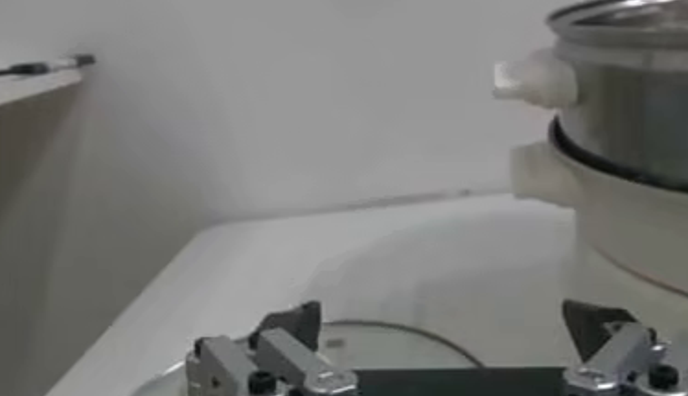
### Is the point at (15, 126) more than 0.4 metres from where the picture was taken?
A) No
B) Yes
B

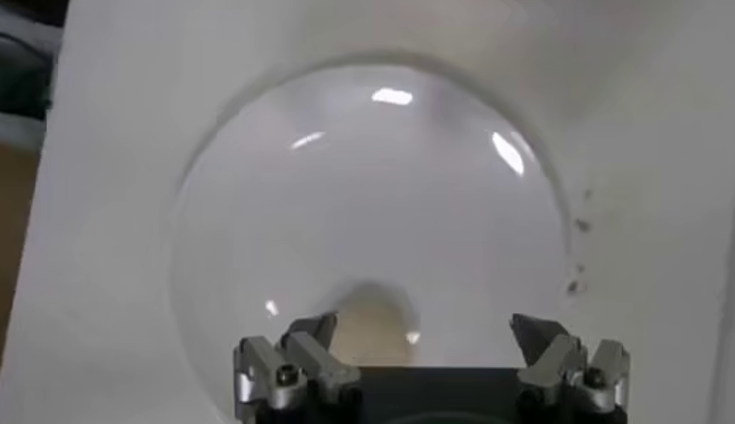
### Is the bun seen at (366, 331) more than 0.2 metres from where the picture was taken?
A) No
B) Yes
B

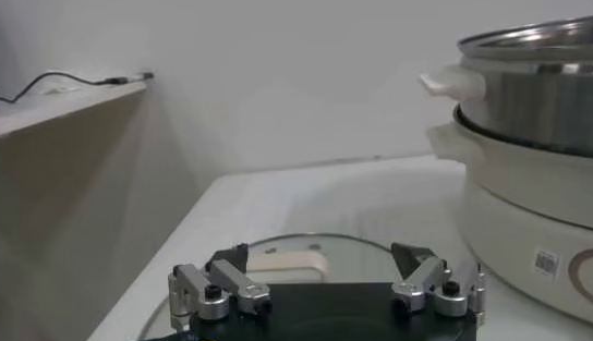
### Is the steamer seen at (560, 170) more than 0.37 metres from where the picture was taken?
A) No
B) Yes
A

